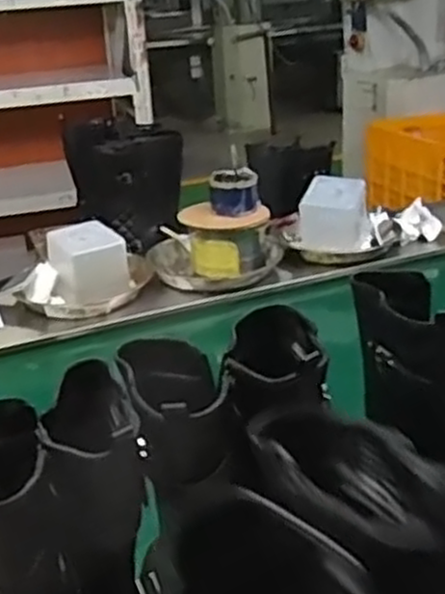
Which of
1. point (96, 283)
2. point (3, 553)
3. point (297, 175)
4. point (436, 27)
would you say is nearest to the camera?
point (3, 553)

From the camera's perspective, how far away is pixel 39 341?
4.275 ft

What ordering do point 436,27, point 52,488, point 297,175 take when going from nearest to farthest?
point 52,488 < point 297,175 < point 436,27

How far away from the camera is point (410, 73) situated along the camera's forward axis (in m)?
2.774

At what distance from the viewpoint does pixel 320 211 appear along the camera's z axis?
4.499 feet

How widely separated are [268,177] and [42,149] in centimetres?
110.7

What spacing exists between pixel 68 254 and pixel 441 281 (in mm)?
773

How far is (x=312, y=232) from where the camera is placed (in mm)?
1405

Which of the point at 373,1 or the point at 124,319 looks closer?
the point at 124,319

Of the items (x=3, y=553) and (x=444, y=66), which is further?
(x=444, y=66)

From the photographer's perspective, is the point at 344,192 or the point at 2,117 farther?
the point at 2,117

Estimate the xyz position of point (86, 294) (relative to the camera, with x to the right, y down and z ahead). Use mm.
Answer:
(-229, -5, 1268)

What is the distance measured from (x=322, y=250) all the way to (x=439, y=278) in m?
0.306

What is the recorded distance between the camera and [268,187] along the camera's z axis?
5.974ft

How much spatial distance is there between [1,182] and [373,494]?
2540 millimetres

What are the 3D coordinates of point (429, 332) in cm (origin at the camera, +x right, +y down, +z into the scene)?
(16.0, 2.6, 59.7)

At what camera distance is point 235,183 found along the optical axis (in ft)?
4.416

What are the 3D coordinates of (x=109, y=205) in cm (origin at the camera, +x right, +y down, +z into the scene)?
(-26.0, -20.9, 171.8)

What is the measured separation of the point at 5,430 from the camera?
542mm

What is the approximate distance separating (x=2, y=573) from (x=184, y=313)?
3.132ft

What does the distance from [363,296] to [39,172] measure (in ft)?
7.123

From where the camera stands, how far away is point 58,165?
105.25 inches

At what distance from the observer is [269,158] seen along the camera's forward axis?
181.2 centimetres
